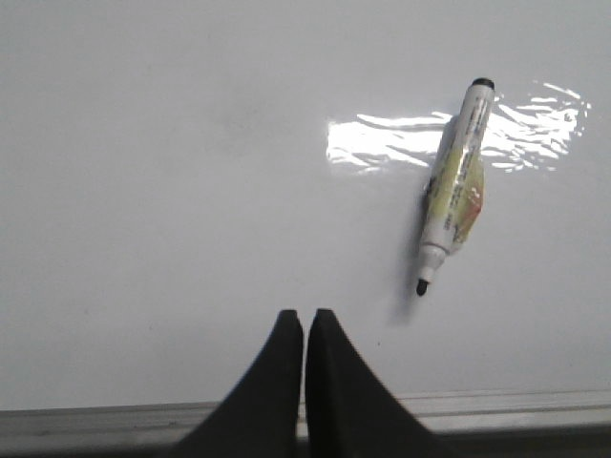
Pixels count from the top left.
the surface at x=516, y=192 distance to camera = 277 mm
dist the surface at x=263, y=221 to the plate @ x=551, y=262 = not in the image
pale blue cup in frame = no
dist the surface at x=252, y=85 to the surface at x=3, y=195 = 155 mm
3D dist the uncapped white marker @ x=455, y=189 to the surface at x=500, y=281 = 58 mm
